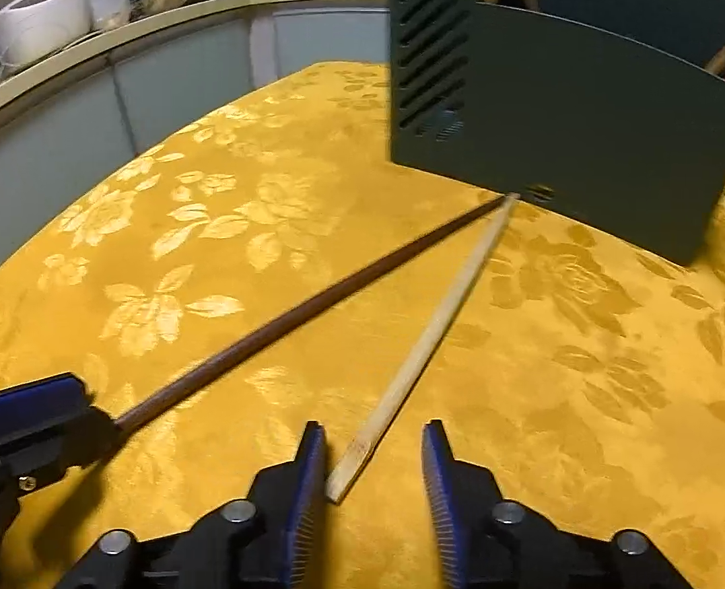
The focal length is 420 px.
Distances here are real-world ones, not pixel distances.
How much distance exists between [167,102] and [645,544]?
100.4cm

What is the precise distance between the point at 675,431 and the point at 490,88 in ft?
0.619

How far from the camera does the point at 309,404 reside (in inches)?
5.44

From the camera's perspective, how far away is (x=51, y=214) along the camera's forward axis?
59.5 centimetres

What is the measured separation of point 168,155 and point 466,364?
289 millimetres

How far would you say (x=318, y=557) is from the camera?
10.0cm

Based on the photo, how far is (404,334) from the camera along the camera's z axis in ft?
0.523

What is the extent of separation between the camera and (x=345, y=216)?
0.220 metres

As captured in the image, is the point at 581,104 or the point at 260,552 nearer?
the point at 260,552

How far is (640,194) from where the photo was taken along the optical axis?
0.185m

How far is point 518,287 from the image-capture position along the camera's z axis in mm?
178

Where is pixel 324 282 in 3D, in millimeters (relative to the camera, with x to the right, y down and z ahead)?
(-17, -5, 183)

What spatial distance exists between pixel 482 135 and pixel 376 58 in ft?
2.658

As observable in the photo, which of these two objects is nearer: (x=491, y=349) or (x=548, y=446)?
(x=548, y=446)

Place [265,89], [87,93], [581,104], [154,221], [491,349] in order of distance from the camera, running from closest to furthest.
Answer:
[491,349], [581,104], [154,221], [265,89], [87,93]

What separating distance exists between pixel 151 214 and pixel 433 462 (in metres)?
0.224

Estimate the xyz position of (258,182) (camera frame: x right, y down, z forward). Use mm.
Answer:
(-66, -72, 253)

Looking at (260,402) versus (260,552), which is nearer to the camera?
(260,552)

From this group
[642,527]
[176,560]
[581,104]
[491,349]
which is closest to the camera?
[176,560]

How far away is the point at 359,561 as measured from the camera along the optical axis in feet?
0.325

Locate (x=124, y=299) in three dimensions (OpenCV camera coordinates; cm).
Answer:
(-11.8, 0.0, 18.1)

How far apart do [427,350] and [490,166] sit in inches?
5.32

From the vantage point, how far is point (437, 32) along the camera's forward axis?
19.2 centimetres
